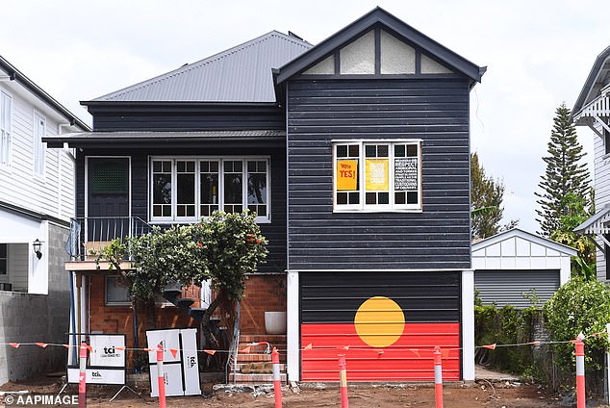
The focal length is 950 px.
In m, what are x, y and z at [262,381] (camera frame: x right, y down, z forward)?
(-0.84, 3.48, 18.56)

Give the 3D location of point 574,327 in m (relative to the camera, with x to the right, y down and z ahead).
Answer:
(4.65, 2.13, 16.31)

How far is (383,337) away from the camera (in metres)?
19.7

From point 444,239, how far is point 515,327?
294 centimetres

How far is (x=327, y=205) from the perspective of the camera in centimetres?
1964

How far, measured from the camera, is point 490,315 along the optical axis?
23.0m

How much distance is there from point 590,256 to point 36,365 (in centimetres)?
2388

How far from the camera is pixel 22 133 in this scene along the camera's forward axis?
86.7ft

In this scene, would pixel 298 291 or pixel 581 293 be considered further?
pixel 298 291

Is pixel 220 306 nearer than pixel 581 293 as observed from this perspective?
No

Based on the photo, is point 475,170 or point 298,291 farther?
point 475,170

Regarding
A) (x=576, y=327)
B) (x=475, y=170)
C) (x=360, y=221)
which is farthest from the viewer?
(x=475, y=170)

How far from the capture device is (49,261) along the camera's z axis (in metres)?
24.2

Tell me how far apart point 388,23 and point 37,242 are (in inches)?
387

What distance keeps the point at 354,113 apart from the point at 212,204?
417cm

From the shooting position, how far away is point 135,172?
71.3ft

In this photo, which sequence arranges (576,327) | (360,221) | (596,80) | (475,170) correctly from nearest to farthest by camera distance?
1. (576,327)
2. (360,221)
3. (596,80)
4. (475,170)

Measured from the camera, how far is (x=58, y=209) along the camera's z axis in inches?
1179

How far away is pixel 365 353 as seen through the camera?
19.6 m

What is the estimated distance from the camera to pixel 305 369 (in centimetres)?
1952

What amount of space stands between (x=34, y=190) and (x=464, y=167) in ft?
44.3

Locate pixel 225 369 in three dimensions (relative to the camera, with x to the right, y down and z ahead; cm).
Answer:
(-163, 341, 1942)

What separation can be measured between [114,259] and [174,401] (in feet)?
10.5
